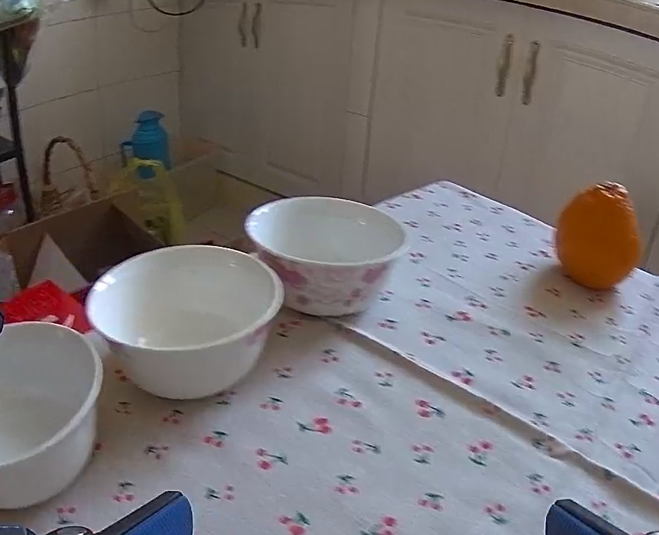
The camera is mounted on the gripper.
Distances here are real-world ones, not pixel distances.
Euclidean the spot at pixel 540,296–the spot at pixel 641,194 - 73 centimeters
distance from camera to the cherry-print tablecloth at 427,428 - 30 centimeters
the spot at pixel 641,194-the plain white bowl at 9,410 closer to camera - the plain white bowl at 9,410
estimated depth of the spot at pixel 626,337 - 39 centimeters
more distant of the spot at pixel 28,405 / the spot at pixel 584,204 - the spot at pixel 584,204
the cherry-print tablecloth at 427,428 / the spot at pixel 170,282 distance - 19 centimeters
